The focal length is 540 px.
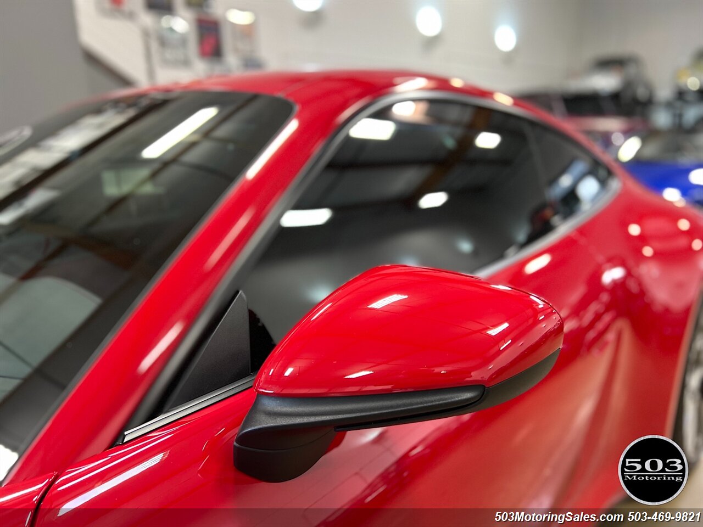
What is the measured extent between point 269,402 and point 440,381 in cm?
15

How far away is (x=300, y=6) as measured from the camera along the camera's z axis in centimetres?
148

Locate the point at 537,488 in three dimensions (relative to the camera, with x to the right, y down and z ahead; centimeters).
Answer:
(28, 33, 81)

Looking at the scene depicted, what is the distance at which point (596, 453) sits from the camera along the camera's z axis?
3.05ft

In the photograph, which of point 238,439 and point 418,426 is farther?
point 418,426

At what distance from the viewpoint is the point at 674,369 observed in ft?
3.60

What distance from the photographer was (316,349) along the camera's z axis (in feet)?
1.59

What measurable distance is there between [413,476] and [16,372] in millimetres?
460

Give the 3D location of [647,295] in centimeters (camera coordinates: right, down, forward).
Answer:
(60, 6, 109)

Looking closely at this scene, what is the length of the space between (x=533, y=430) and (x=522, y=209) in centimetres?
46

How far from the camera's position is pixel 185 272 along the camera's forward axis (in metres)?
0.63

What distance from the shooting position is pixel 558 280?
935 mm

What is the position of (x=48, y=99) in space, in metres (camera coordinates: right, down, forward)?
(-0.56, -0.30, 1.00)

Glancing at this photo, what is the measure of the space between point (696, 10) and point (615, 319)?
1.86 ft

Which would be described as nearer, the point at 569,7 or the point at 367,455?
the point at 367,455

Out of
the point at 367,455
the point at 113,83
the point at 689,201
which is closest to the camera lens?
the point at 367,455

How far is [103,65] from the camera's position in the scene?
385 centimetres

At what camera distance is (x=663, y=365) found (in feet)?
3.56

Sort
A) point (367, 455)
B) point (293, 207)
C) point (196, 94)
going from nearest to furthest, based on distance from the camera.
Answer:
point (367, 455)
point (293, 207)
point (196, 94)

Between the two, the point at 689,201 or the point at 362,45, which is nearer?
the point at 362,45

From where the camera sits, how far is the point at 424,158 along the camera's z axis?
97 centimetres

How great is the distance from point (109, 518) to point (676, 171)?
10.7 ft

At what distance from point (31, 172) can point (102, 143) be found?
0.41ft
